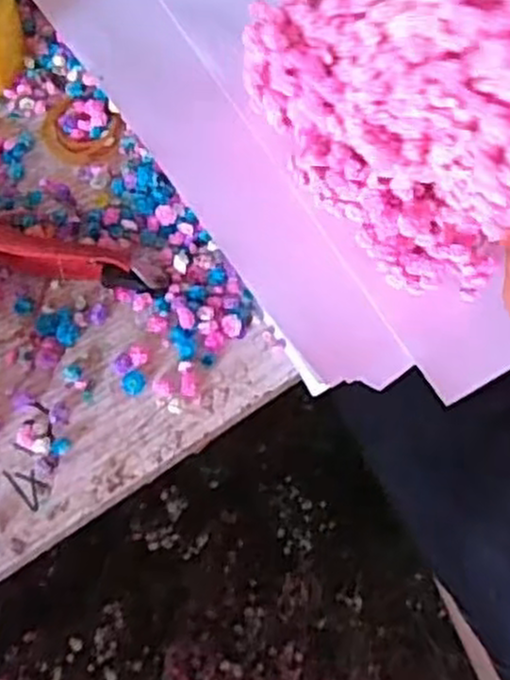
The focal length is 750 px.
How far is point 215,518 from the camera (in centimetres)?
88.1

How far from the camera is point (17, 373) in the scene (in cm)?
37.6

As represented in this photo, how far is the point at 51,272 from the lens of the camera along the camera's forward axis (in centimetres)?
38.8

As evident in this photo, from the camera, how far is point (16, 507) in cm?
35.7

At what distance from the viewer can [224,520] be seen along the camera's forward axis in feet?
2.894

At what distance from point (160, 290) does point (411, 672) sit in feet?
2.283

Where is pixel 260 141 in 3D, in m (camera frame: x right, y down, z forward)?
(0.003, -0.112, 0.412)

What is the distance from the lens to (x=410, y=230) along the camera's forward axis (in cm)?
34.5

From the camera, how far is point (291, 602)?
0.844 m

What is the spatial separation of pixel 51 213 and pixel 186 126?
89 mm

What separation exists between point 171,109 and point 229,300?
0.116 meters

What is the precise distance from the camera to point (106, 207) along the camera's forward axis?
16.01 inches

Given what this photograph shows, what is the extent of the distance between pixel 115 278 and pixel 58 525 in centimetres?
11.6

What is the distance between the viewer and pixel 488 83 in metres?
0.286

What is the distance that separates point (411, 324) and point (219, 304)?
9.7 centimetres

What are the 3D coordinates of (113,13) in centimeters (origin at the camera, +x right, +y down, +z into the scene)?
(-8.8, -20.2, 43.4)

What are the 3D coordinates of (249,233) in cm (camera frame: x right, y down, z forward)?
(-0.4, -5.8, 39.9)
